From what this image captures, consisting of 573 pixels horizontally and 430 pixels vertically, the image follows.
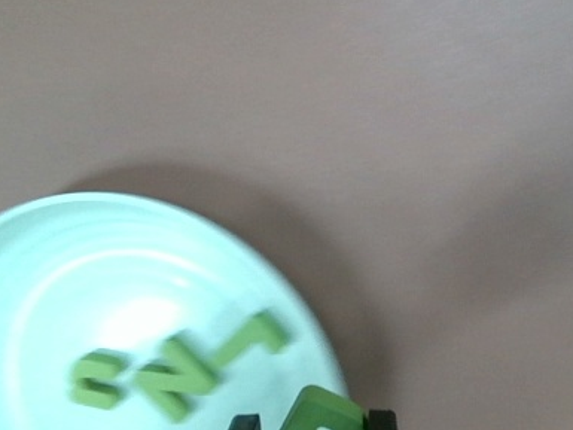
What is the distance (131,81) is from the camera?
21.4 cm

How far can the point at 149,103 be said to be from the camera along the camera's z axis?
21.4 cm

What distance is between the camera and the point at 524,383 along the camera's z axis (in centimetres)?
20.0

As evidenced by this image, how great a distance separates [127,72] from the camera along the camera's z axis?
0.214m

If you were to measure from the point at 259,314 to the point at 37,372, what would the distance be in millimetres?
104

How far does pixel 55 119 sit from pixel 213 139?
6.2cm

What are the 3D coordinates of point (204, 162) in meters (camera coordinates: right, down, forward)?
(-0.029, -0.019, 0.214)

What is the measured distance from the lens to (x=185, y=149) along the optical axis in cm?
21.5

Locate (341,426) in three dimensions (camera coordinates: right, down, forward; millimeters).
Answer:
(15, 57, 153)

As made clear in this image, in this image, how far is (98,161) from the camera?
0.225 m

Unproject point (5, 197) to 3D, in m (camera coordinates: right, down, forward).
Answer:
(-0.110, -0.007, 0.239)

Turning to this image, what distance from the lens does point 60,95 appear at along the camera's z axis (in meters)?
0.223

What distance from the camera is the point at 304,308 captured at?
0.694 ft

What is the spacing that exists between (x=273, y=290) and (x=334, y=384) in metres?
0.042

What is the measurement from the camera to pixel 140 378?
22.3 cm
